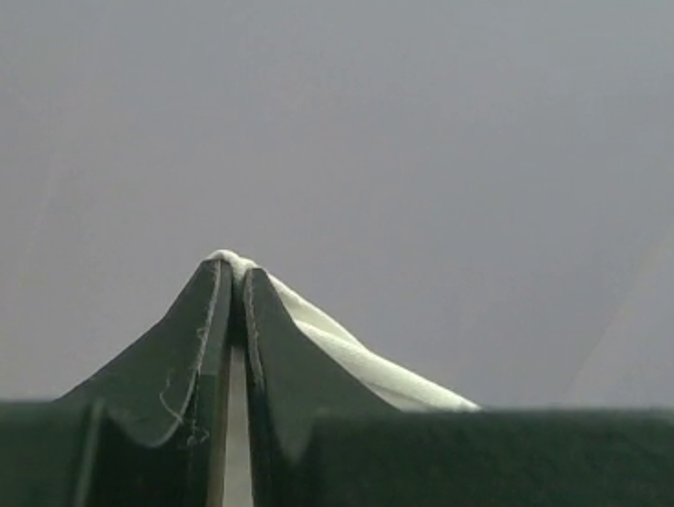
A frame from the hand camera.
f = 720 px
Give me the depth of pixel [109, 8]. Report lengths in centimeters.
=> It's about 66.8 centimeters away.
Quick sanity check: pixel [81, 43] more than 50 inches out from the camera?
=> Nope.
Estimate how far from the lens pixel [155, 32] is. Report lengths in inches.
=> The camera is 27.3 inches from pixel [155, 32].
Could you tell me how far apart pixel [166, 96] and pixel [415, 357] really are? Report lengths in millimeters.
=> About 501 millimeters.
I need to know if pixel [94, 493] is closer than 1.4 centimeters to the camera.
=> Nope.
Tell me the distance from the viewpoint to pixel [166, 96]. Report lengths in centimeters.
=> Close to 72.7 centimeters.
